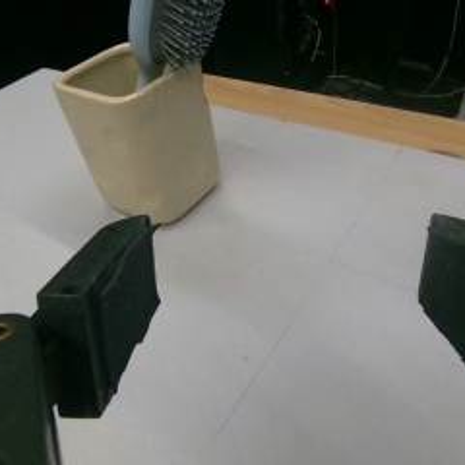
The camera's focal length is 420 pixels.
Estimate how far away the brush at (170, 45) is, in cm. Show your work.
True size ≈ 5.0 cm
Edge pixels: (130, 45), (208, 45)
Size in the image = 208 - 130 = 78 px
Depth = focal length × true size / size in the image = 420 × 5.0 / 78 = 26.9 cm
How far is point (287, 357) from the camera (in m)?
0.234
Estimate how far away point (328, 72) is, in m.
1.892
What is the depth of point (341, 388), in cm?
21.8
